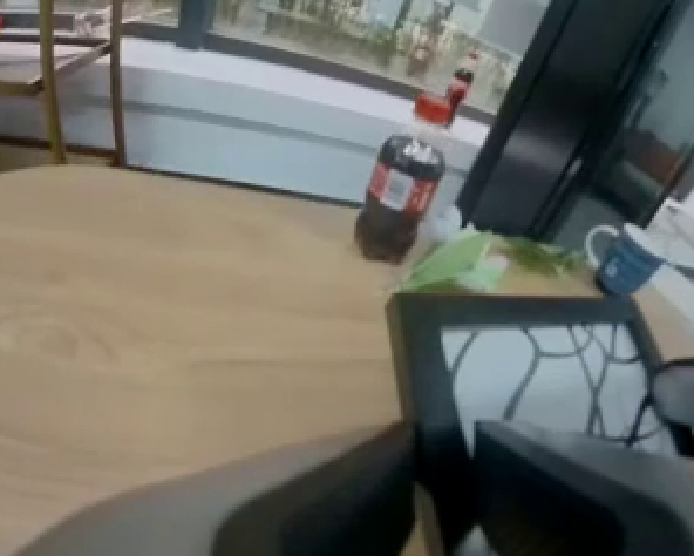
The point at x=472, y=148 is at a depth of 0.93 m.
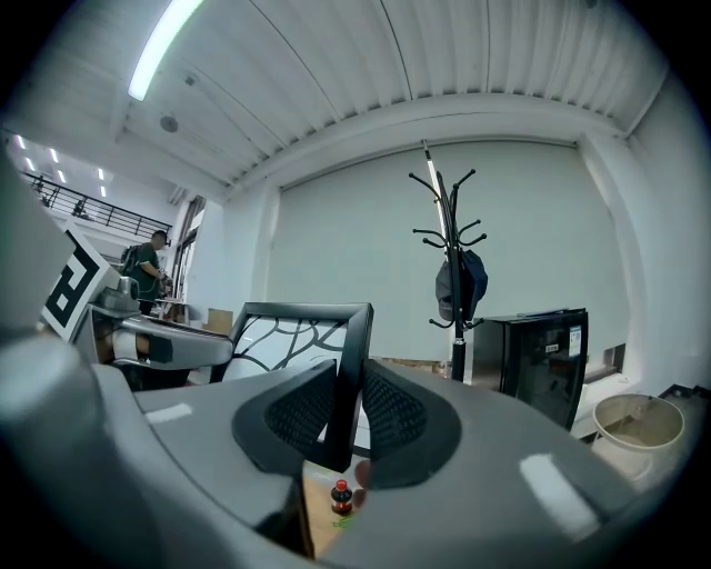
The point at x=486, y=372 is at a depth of 0.53 m.
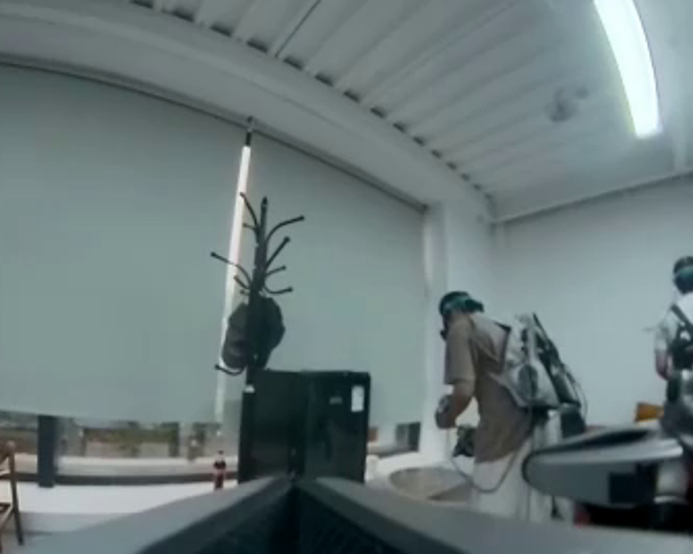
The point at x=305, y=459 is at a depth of 0.97 m.
